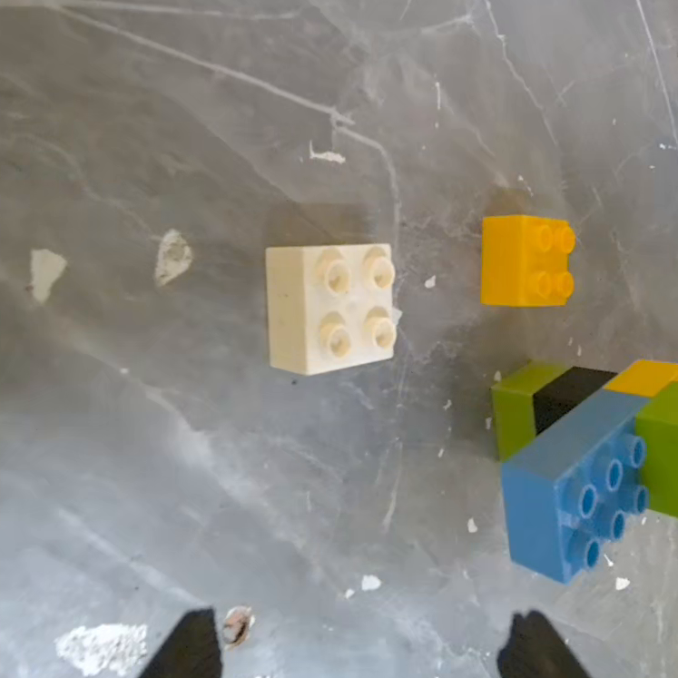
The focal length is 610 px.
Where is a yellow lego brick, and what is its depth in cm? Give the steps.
Pixel: (527, 243)
Edges: (527, 305), (530, 216)
Size in the image = √((530 − 527)² + (305 − 216)²) = 89 px
Physical size ≈ 3.1 cm
Depth = focal length × physical size / size in the image = 610 × 3.1 / 89 = 21.2 cm
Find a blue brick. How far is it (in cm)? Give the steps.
Pixel: (570, 482)
Edges: (509, 546), (640, 439)
Size in the image = √((640 − 509)² + (546 − 439)²) = 169 px
Physical size ≈ 5.2 cm
Depth = focal length × physical size / size in the image = 610 × 5.2 / 169 = 18.8 cm
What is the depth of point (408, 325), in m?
0.211
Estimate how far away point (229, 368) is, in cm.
16.5
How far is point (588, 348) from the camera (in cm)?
29.3
